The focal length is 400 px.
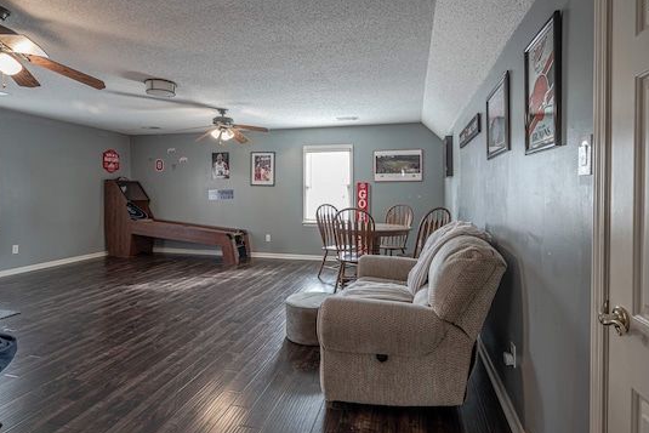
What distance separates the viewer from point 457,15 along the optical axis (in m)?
2.40

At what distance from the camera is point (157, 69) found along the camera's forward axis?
3659 mm

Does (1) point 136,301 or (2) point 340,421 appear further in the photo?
(1) point 136,301

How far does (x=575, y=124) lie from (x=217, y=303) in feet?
11.8

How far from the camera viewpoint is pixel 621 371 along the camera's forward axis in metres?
1.00

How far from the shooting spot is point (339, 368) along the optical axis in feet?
6.72

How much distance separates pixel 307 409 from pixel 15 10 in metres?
2.94

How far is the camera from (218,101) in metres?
4.92

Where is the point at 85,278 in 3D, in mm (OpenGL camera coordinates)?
(-3169, -819, -5295)

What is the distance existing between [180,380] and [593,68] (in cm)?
251

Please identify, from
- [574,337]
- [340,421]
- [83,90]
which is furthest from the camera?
[83,90]

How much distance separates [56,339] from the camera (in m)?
3.08

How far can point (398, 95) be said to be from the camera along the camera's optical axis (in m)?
4.65

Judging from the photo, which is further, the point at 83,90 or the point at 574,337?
the point at 83,90

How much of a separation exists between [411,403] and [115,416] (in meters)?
1.48

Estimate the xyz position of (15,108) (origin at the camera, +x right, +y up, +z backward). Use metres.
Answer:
(-4.18, 1.46, -5.37)

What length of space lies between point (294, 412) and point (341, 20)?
7.89ft

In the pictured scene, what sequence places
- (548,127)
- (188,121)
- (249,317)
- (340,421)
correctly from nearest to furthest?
1. (548,127)
2. (340,421)
3. (249,317)
4. (188,121)

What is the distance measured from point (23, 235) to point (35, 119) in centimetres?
172

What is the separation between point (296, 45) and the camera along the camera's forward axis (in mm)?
3082

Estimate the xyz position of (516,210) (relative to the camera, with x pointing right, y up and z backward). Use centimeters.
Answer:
(99, 3, -209)

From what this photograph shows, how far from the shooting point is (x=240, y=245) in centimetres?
693
